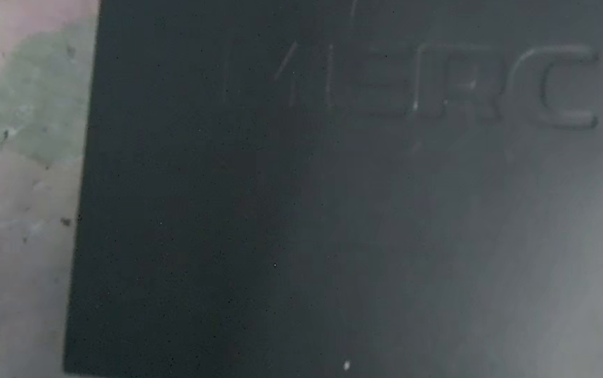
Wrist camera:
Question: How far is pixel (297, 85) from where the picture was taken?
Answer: 3.4 in

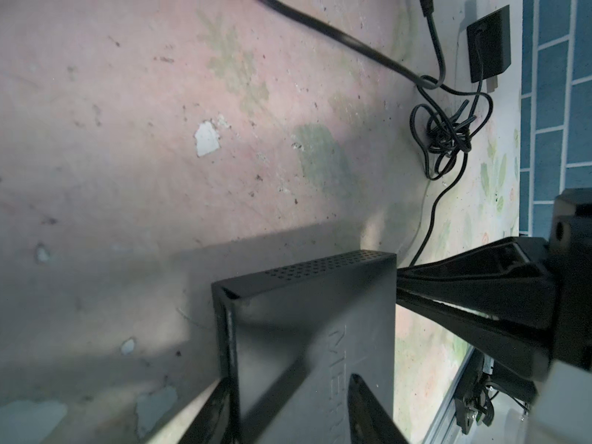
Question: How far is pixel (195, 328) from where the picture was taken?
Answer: 3.8 in

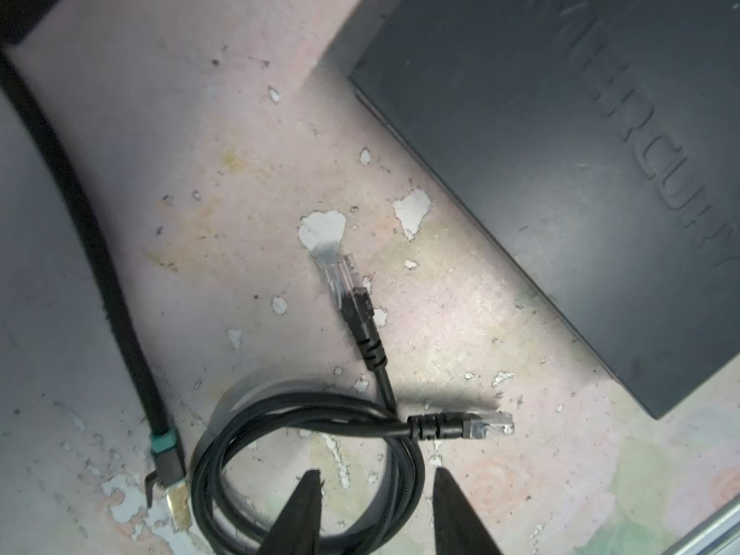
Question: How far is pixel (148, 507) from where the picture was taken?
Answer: 5.8 in

